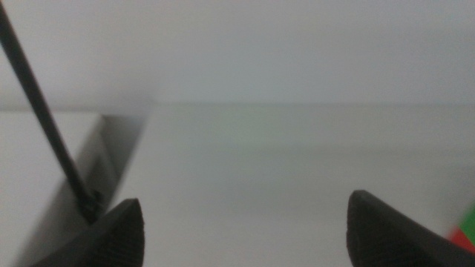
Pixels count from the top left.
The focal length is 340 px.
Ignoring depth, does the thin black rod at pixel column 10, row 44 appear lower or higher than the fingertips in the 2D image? In the 2D image, the thin black rod at pixel column 10, row 44 appears higher than the fingertips.
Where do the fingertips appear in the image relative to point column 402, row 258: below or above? In the image, the fingertips are above point column 402, row 258.
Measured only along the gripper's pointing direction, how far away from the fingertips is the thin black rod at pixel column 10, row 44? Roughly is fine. Looks like 0.32 m.
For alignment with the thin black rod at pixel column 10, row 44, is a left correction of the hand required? yes
